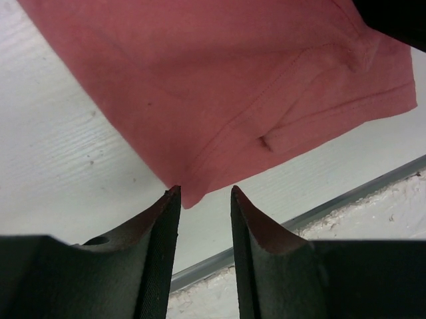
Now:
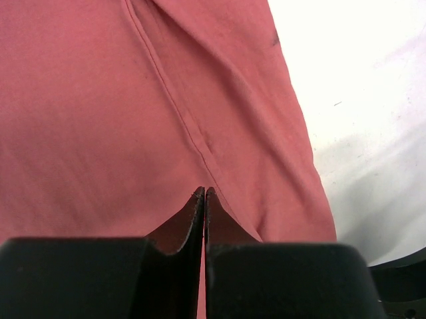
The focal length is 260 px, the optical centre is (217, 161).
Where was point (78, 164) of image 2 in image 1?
out of view
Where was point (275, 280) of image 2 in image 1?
on the gripper
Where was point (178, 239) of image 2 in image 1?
on the gripper
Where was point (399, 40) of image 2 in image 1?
out of view
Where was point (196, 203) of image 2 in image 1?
on the gripper
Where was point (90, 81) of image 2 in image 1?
out of view
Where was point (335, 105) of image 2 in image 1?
out of view
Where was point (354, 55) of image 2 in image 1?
out of view
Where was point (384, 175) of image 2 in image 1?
out of view
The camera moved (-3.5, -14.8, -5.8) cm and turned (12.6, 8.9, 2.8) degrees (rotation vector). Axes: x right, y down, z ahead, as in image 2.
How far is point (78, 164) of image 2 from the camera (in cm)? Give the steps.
Same point in image 1: out of view, so can't triangulate
Estimated depth: about 16.4 cm
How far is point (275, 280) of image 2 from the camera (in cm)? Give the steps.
Same point in image 1: it moves with the camera, so can't triangulate
Estimated depth: about 3.1 cm
